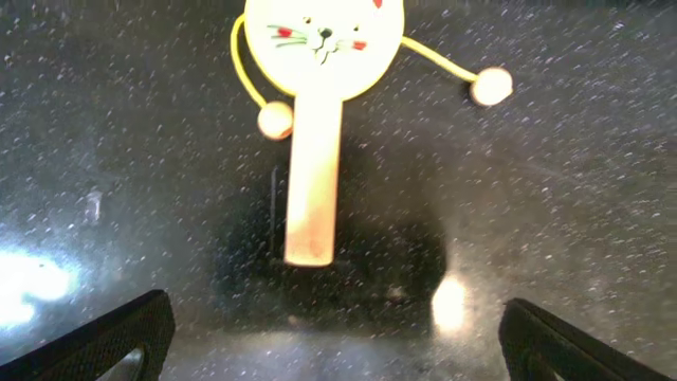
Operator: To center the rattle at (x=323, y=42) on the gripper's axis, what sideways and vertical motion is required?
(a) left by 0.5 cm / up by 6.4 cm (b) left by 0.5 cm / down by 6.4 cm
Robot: a
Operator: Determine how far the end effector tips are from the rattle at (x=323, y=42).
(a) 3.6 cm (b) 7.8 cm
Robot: b
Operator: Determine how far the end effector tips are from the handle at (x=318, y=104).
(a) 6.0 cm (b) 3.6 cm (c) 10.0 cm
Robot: a
